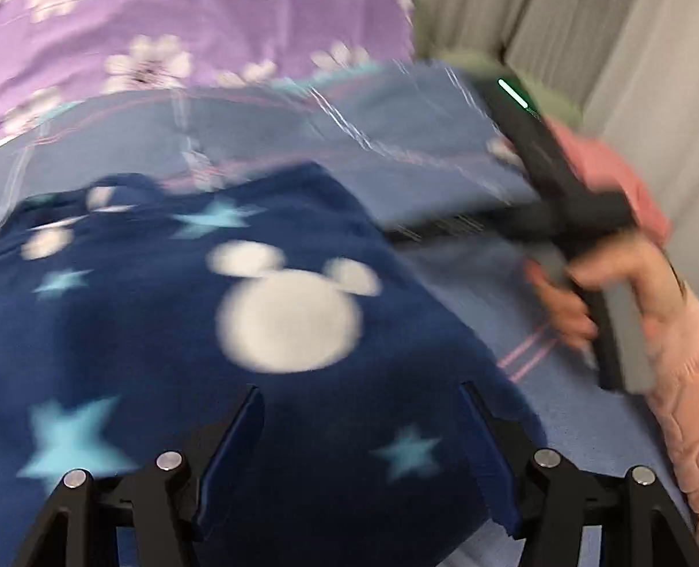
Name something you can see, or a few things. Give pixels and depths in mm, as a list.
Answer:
- navy fleece garment (148, 327): 154 mm

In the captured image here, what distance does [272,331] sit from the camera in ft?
0.545

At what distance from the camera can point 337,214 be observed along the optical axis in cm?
24.0

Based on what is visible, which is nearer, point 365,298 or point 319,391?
point 319,391

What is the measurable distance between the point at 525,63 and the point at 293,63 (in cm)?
78.2

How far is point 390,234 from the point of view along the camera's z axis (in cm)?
23.6

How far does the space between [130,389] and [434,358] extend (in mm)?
144

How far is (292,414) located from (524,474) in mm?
98

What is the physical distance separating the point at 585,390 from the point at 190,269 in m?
0.301

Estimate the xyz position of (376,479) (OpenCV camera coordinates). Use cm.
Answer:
(1.1, 8.0, 12.9)

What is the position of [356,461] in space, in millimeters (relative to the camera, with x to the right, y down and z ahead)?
(2, 72, 132)

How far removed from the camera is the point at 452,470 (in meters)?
0.136

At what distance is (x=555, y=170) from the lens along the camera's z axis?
0.514 ft

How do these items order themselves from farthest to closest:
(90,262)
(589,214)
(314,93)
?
(314,93), (90,262), (589,214)

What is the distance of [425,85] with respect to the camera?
0.705 metres

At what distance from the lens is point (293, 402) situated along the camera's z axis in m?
0.144

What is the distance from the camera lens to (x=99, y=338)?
143 millimetres

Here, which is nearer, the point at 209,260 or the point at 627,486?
the point at 627,486
